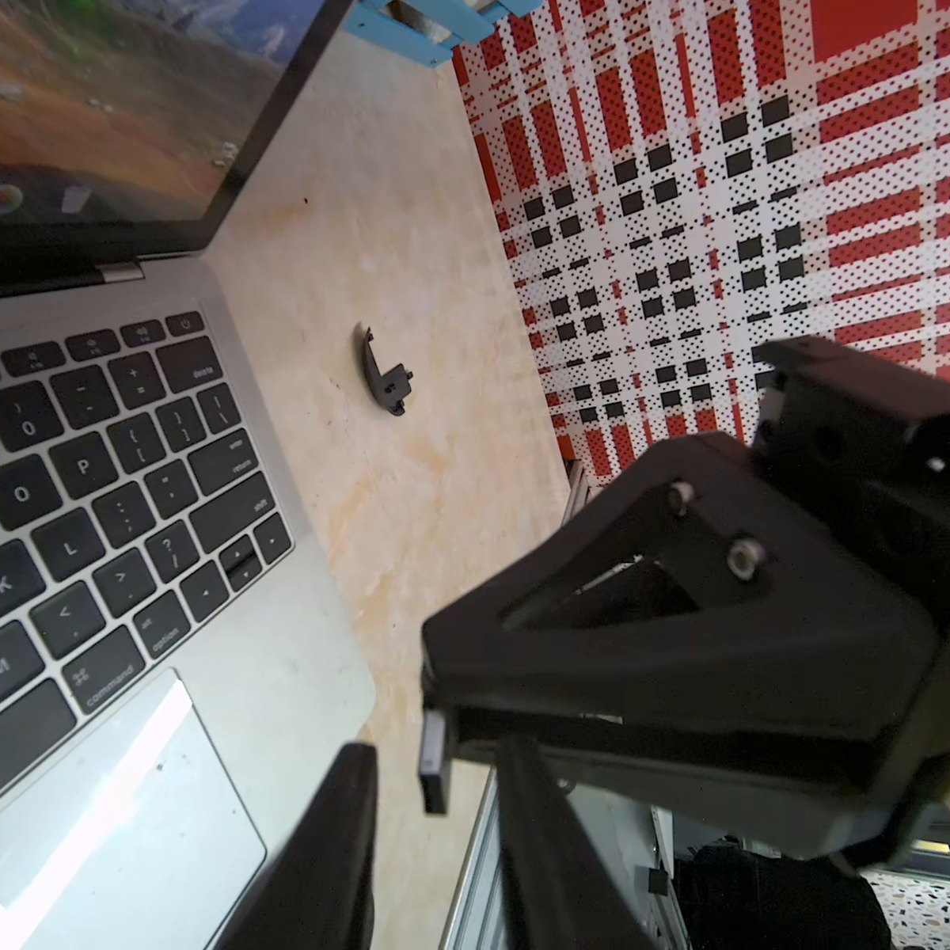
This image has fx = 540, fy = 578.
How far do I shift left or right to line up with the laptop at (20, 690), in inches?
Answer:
4.4 in to the left
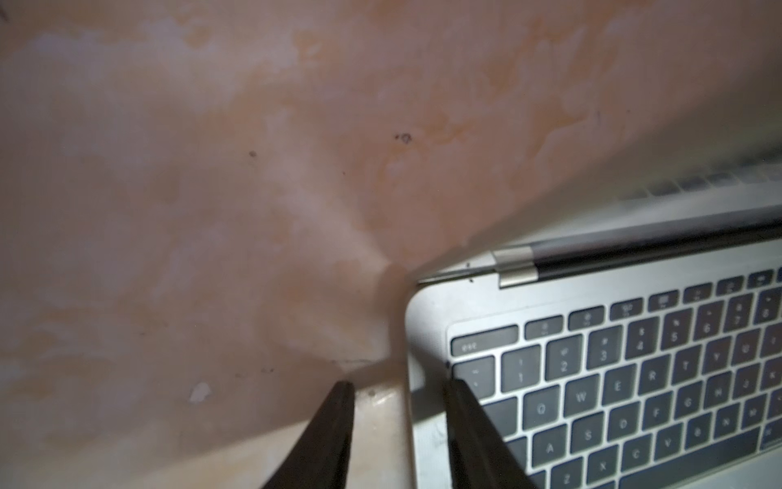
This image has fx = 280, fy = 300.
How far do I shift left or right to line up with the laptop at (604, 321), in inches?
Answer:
3.3 in to the right
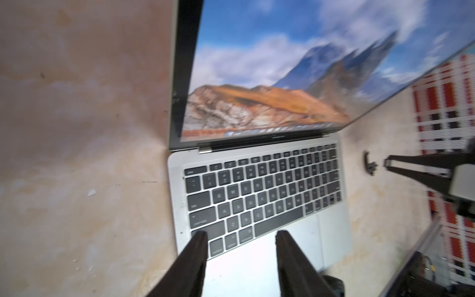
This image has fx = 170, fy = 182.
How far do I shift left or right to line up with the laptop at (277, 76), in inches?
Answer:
1.1 in to the right
